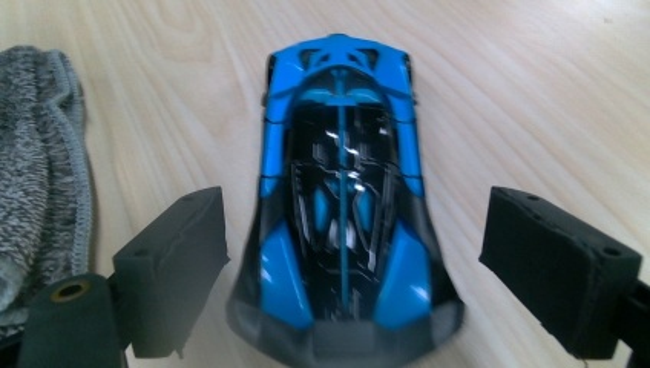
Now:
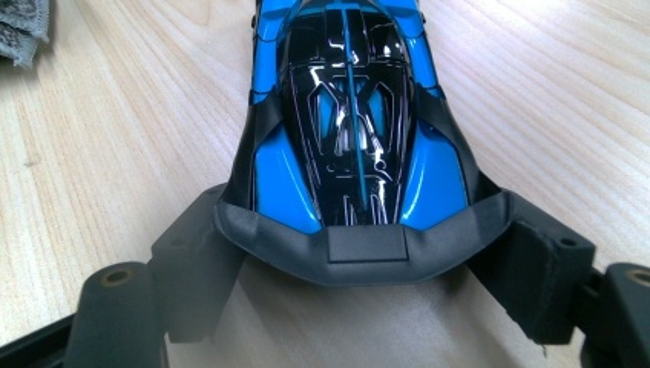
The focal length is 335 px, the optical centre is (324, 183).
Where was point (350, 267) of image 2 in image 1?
moved
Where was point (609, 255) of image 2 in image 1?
out of view
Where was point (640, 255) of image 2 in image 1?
out of view
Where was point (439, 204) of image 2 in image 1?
moved
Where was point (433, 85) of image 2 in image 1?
on the gripper
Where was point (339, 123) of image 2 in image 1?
moved
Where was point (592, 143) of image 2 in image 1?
out of view
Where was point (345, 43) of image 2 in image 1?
moved
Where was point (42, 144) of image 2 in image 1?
out of view
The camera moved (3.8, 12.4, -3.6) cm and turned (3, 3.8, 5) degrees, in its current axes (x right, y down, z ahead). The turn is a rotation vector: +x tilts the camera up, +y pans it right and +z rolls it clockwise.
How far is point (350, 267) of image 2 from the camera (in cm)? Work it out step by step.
Match in image 1: it moved, so can't triangulate
Depth by eye ≈ 6.1 cm
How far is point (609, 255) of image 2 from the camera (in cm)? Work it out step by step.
Match in image 1: out of view, so can't triangulate
Depth by eye ≈ 10.3 cm
